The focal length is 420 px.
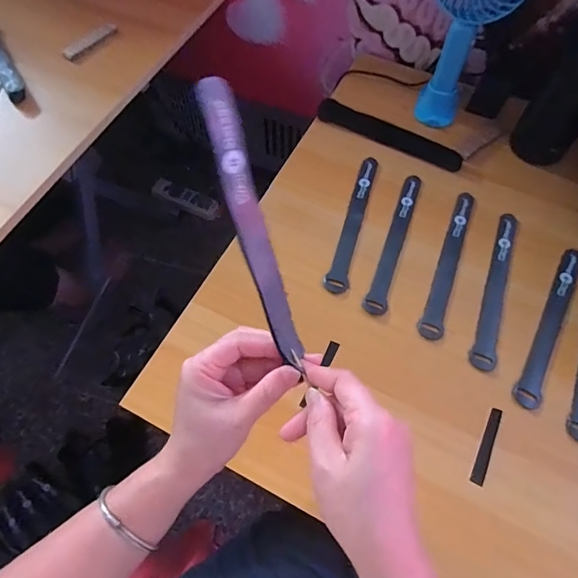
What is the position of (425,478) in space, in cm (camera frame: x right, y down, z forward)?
(12.4, 17.2, 38.1)

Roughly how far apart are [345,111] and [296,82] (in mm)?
265

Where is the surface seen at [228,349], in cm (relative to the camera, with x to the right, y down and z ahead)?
(-4.2, 4.2, 29.3)

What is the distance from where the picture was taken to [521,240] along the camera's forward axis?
19.72 inches

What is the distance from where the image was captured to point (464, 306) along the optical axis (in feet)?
1.48

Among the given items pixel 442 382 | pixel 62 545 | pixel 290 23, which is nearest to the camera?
pixel 62 545

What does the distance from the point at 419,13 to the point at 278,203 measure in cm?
38.9

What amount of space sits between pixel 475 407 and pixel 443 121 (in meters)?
0.41

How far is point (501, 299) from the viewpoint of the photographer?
454 millimetres

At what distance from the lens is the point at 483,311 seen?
0.45 metres

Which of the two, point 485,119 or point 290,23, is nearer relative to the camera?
point 485,119

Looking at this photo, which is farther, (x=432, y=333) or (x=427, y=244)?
(x=427, y=244)

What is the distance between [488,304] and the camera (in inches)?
17.81

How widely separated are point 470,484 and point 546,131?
0.45m

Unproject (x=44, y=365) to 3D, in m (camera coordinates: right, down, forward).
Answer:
(-0.530, 0.167, 0.912)

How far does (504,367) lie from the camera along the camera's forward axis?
1.380 ft

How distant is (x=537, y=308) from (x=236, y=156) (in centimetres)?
37.6

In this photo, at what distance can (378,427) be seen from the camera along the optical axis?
24.2cm

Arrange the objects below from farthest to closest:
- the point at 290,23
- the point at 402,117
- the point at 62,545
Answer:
the point at 290,23 → the point at 402,117 → the point at 62,545

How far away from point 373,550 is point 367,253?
32.0 cm

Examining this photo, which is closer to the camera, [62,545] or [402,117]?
[62,545]

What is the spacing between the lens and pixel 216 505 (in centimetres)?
81.2

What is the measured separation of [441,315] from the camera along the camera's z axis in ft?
1.46
